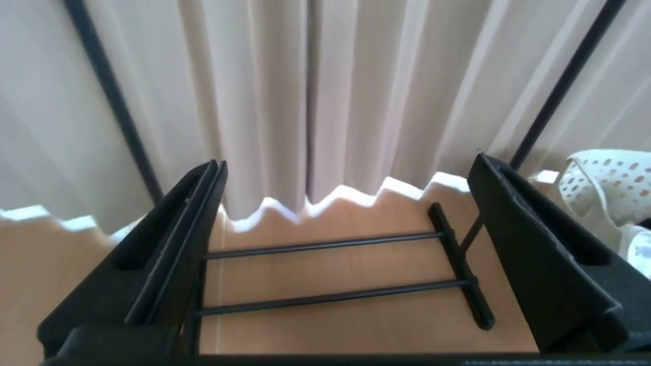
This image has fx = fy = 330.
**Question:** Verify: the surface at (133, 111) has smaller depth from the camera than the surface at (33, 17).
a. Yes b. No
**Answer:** b

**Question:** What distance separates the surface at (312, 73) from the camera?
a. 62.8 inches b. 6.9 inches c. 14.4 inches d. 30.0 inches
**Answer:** d

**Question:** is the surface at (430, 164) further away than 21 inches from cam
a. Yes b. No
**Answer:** a

